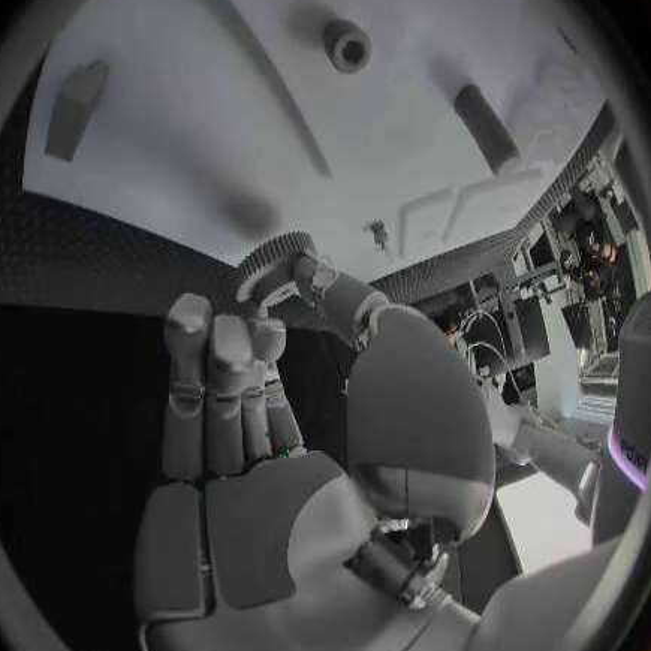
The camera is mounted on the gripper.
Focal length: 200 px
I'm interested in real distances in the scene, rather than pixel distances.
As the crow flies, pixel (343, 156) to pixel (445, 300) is 1397 mm.
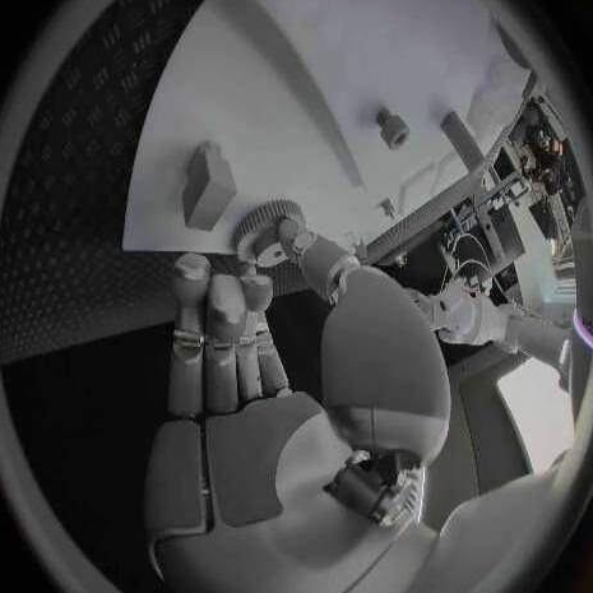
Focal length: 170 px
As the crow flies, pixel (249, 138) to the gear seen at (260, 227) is 52 mm.
